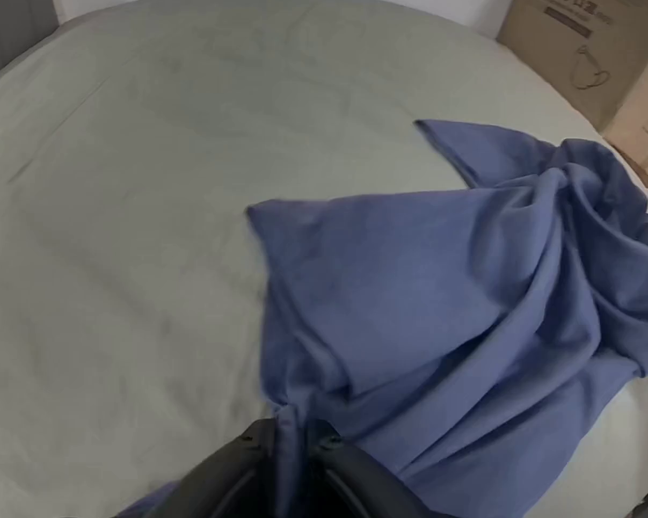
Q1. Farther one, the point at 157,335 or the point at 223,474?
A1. The more distant is the point at 157,335.

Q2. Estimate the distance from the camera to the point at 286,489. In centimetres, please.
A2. Around 8.1 cm.

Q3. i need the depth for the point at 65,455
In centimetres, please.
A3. It's 7.9 cm away.

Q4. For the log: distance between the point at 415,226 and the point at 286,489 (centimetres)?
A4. Around 13.5 cm.

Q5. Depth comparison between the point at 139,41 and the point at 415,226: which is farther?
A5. The point at 139,41 is deeper.

